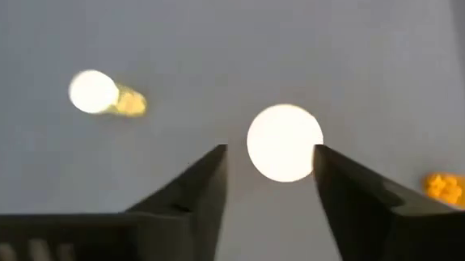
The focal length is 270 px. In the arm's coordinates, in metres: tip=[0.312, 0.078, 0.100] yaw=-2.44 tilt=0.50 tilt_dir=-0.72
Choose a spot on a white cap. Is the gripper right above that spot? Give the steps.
White cap: pixel (284, 141)
Going straight down, the gripper lands at: (277, 156)
Gap right in the image: about 0.004 m
Gap up in the image: about 0.007 m
Image right, in the arm's axes = (cos(yaw), sin(yaw)) = (cos(-2.44), sin(-2.44)) = (-0.764, -0.645)
Image up, in the arm's axes = (-sin(yaw), cos(yaw)) = (0.645, -0.764)
Move = gap right * image right + gap up * image up = 0.004 * (-0.764, -0.645) + 0.007 * (0.645, -0.764) = (0.001, -0.008) m
New position = tip + move = (0.312, 0.078) + (0.001, -0.008) = (0.313, 0.070) m
Length of the move = sqrt(0.001^2 + (-0.008)^2) = 0.008 m
Lined up (within 0.02 m)? 0.008 < 0.02, so yes
